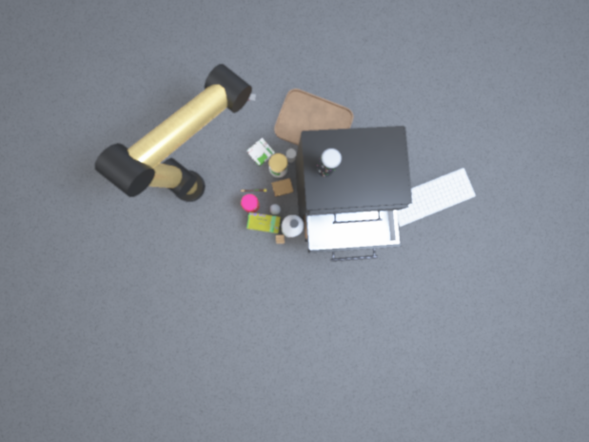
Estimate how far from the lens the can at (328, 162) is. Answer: Roughly 0.92 m from the viewpoint.
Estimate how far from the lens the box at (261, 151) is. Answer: Roughly 1.40 m from the viewpoint.
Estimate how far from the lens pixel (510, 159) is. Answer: Roughly 1.48 m from the viewpoint.
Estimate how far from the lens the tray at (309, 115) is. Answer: Roughly 1.45 m from the viewpoint.
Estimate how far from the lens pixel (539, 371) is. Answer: Roughly 1.42 m from the viewpoint.
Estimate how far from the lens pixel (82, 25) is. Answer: Roughly 1.43 m from the viewpoint.
